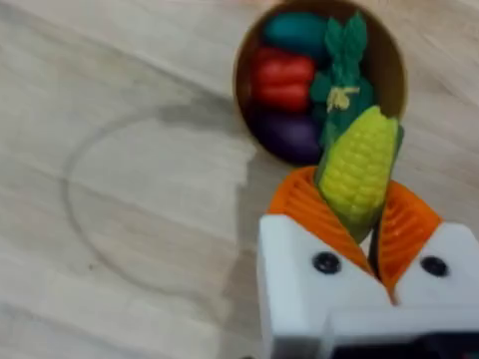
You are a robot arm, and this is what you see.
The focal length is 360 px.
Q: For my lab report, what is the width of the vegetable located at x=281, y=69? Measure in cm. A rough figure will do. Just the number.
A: 5
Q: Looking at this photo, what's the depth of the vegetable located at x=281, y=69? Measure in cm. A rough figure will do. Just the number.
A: 33
